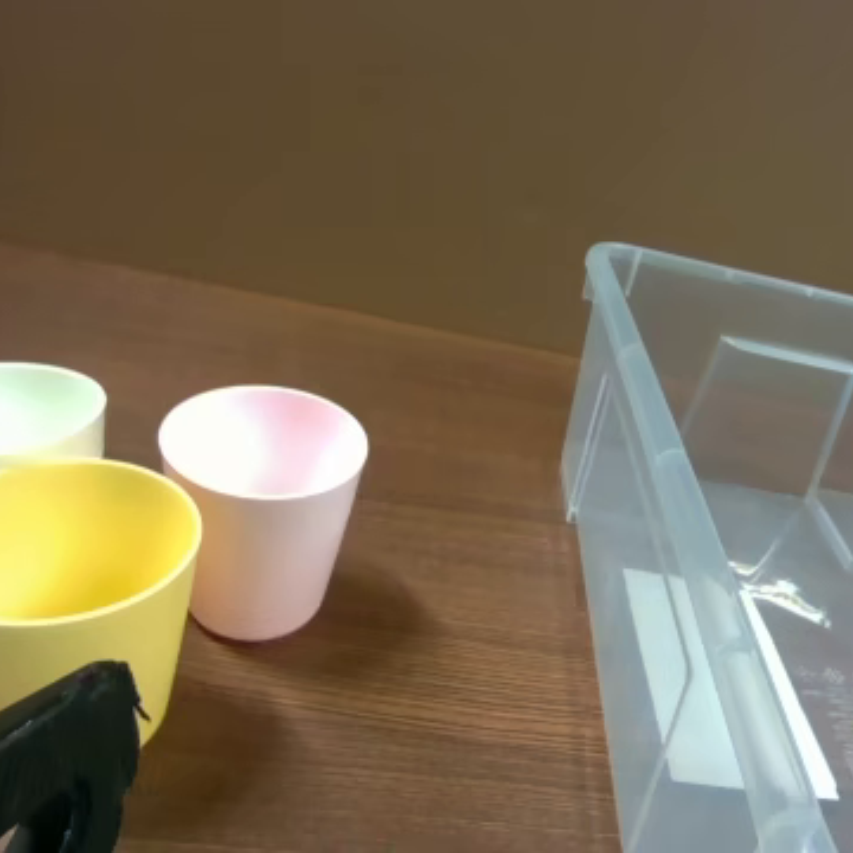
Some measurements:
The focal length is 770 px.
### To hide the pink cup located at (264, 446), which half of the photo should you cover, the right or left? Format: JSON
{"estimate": "left"}

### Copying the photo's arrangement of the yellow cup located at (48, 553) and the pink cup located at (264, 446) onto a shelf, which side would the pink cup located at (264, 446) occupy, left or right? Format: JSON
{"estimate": "right"}

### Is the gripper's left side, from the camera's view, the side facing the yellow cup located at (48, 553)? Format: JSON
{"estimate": "yes"}

